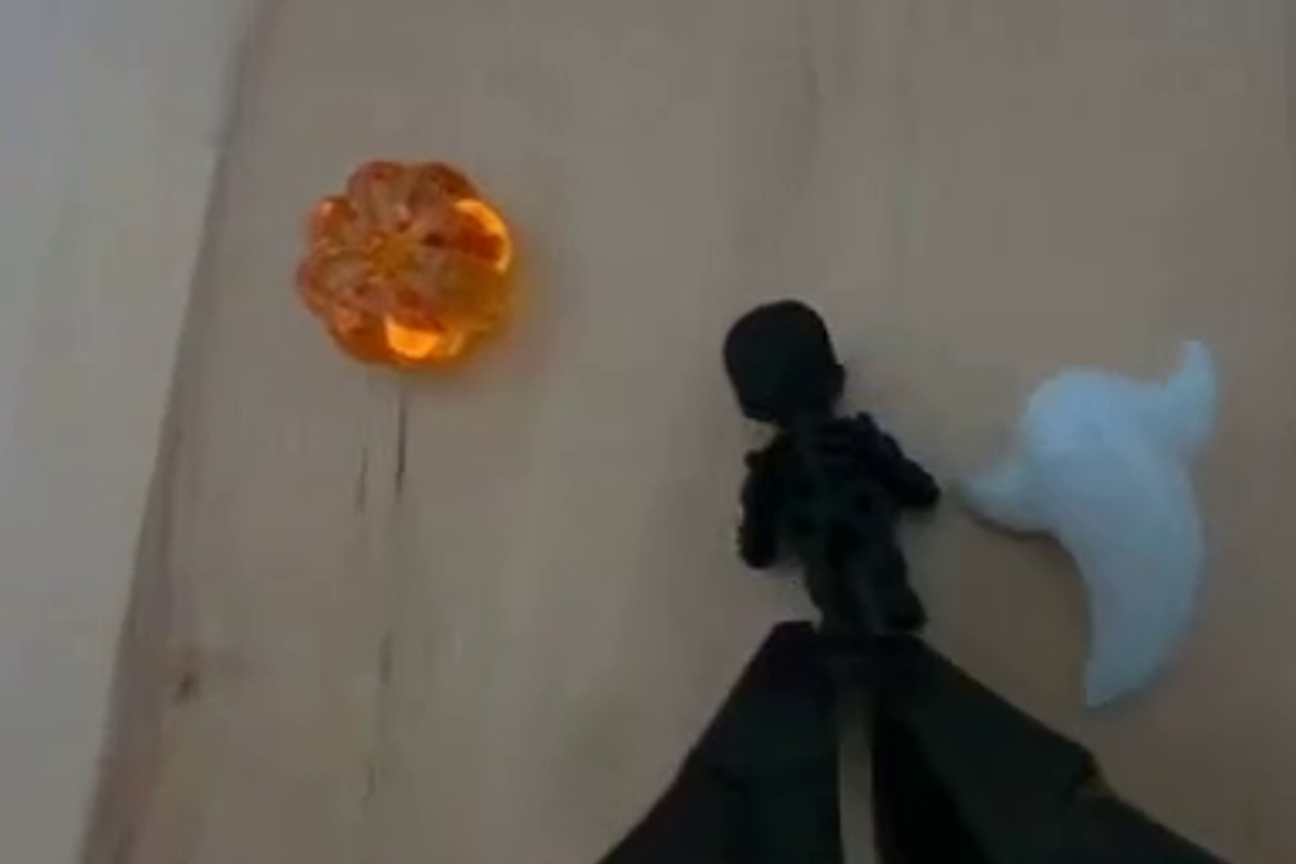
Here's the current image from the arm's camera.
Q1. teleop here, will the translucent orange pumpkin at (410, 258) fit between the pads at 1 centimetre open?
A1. No.

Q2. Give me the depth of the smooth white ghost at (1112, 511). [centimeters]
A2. 10.9 centimetres.

